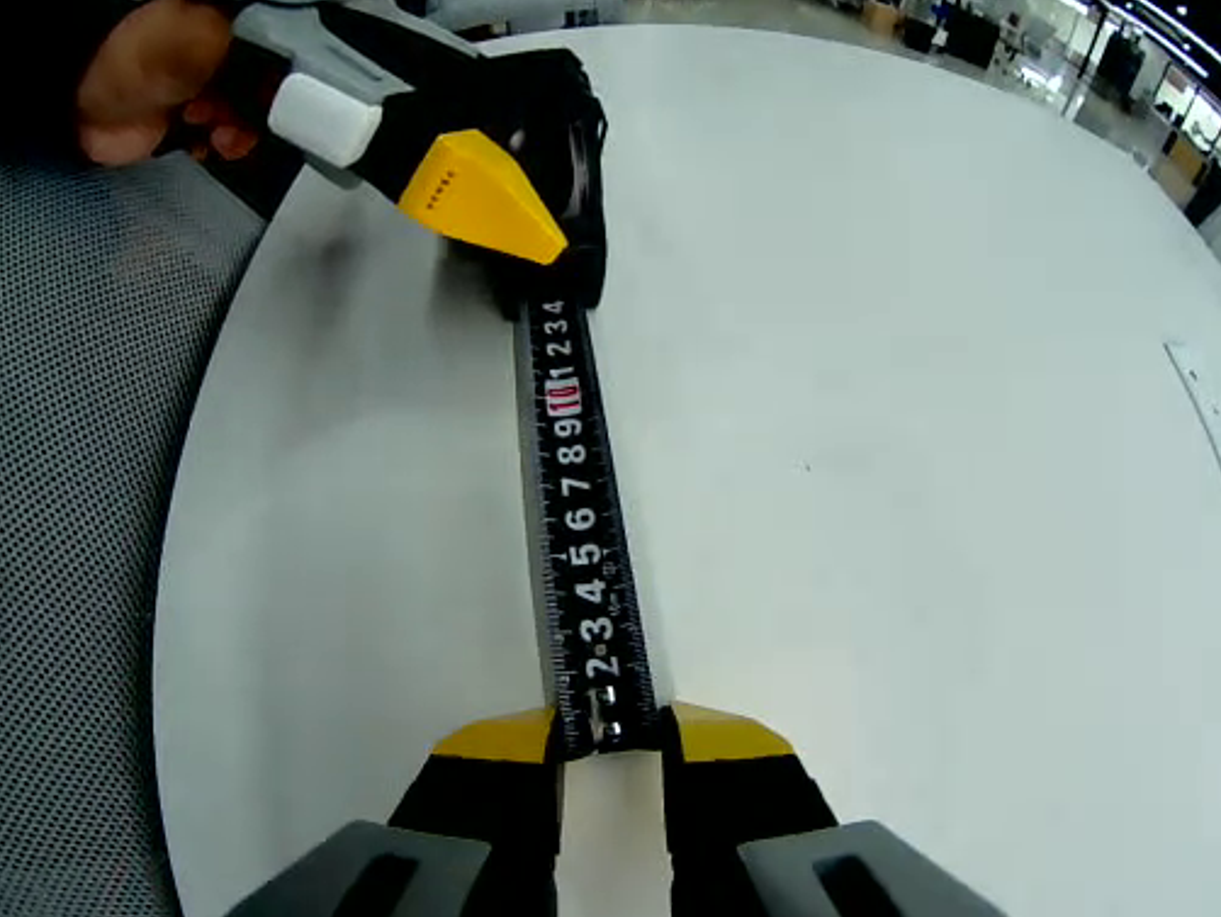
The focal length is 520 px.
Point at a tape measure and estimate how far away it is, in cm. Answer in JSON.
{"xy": [582, 567], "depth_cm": 12.4}
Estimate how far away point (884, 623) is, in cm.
13.2
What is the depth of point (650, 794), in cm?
11.5
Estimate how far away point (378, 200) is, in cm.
23.3
